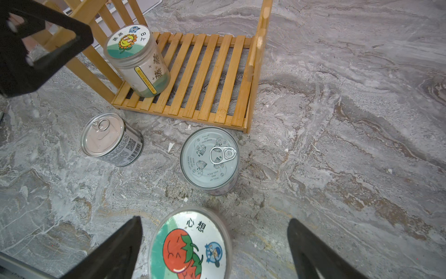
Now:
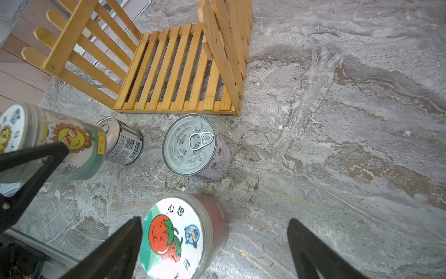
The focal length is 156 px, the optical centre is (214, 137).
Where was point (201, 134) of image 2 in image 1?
[222, 149]
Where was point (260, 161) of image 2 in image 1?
[266, 180]
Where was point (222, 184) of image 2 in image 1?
[228, 198]
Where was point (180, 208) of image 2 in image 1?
[200, 223]
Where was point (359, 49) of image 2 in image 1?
[353, 93]
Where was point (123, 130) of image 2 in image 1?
[127, 129]
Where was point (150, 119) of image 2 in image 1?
[153, 121]
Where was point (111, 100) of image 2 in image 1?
[110, 93]
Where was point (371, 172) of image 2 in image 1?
[362, 201]
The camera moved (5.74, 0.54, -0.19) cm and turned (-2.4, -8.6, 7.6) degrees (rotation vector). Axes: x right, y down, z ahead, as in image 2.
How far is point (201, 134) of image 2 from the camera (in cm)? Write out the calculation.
In image 1: (222, 149)
Lens distortion: small
Corrected for the turn = (222, 149) rotated by (2.4, 8.6, -7.6) degrees = (247, 140)
Disparity in x = 247 − 201 = 46 px
Pixels from centre = 247 − 214 = 33 px
Depth = (focal length × move right − pixels from centre × move ahead) ÷ disparity = (156 × 5.74 − 33 × (-0.19)) ÷ 46 = (895.44 − (-6.27)) ÷ 46 = 901.71 ÷ 46 = 19.6 cm
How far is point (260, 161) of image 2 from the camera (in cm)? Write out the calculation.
In image 1: (266, 180)
Lens distortion: small
Corrected for the turn = (266, 180) rotated by (2.4, 8.6, -7.6) degrees = (298, 166)
Disparity in x = 298 − 260 = 38 px
Pixels from centre = 298 − 214 = 84 px
Depth = (focal length × move right − pixels from centre × move ahead) ÷ disparity = (156 × 5.74 − 84 × (-0.19)) ÷ 38 = (895.44 − (-15.96)) ÷ 38 = 911.4 ÷ 38 = 24.0 cm
